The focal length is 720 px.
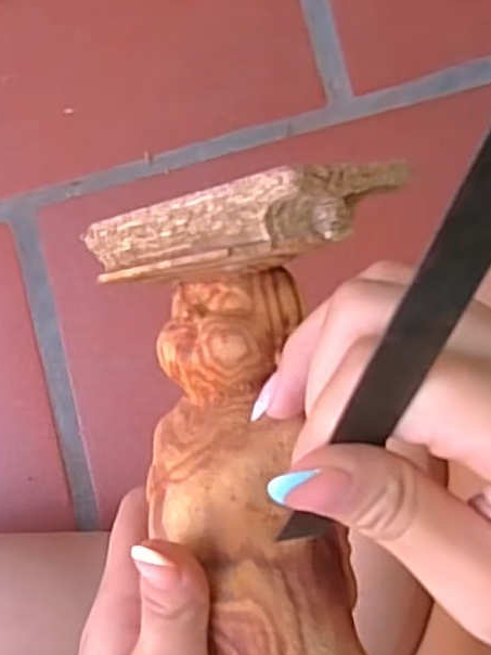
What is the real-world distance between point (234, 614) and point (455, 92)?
470mm

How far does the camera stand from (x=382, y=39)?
1.885ft

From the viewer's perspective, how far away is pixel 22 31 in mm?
576

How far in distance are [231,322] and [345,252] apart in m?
0.33

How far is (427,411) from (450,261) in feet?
0.14

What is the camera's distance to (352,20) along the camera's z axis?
1.899 feet

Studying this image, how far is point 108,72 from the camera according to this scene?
0.57 metres

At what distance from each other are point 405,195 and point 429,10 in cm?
13.4

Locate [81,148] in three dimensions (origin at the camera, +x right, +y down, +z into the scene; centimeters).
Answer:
(-12.9, -13.8, 56.5)

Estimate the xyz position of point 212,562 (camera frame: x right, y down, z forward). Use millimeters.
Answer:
(-10, 69, 205)

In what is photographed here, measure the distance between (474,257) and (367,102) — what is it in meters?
0.47

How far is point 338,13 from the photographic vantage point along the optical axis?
1.904 feet

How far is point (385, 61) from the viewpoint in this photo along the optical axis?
0.57 m

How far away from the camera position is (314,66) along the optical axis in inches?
22.69

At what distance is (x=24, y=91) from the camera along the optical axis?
1.866ft

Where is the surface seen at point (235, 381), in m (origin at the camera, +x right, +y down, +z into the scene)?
(-0.004, 0.017, 0.222)

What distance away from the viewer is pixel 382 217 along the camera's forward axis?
1.795 feet
